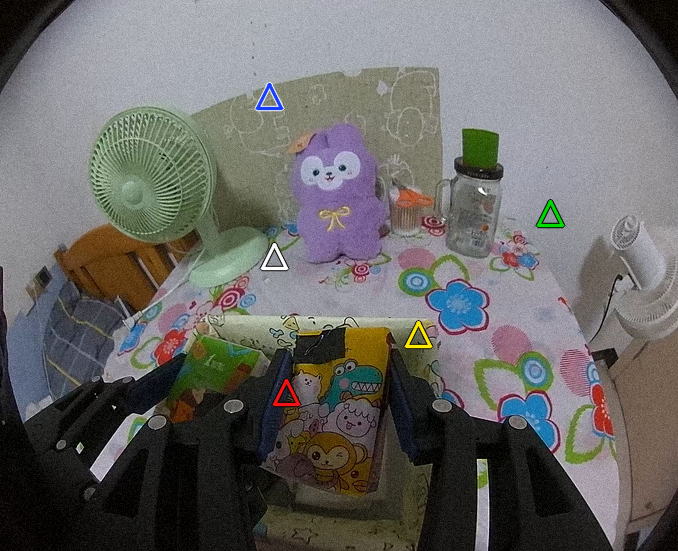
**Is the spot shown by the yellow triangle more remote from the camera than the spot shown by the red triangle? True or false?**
true

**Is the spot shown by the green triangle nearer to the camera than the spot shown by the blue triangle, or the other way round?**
the spot shown by the blue triangle

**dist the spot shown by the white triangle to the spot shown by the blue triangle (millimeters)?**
approx. 293 millimetres

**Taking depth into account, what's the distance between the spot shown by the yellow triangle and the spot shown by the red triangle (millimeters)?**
approx. 109 millimetres

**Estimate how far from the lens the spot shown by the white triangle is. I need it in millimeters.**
approx. 447 millimetres

